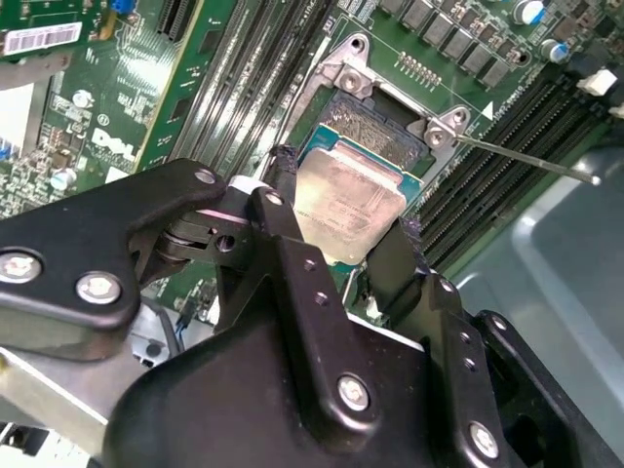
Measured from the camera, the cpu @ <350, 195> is 5.6 in away.
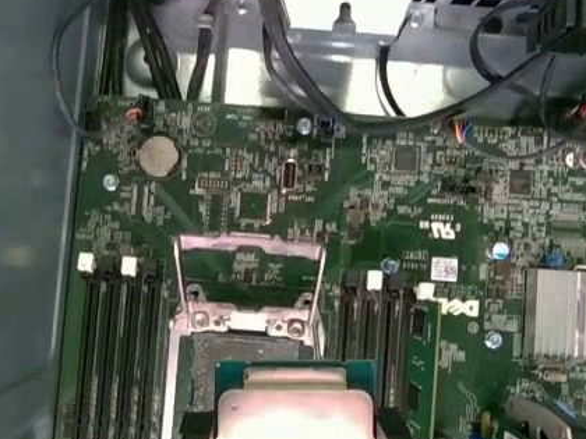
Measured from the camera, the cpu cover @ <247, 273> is 10.8 in away.
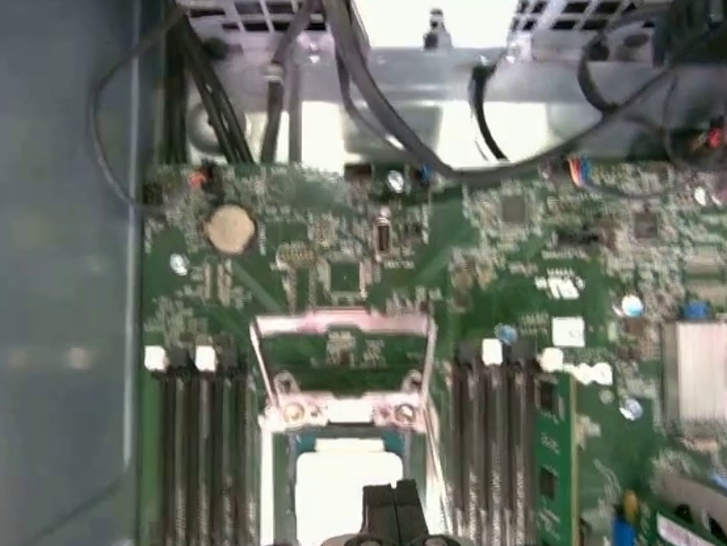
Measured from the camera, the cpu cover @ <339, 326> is 8.6 in away.
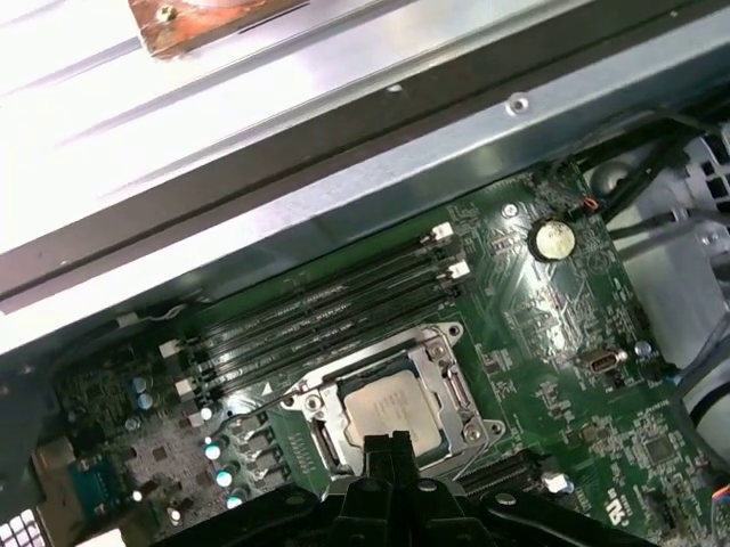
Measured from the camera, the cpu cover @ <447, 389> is 9.1 in away.
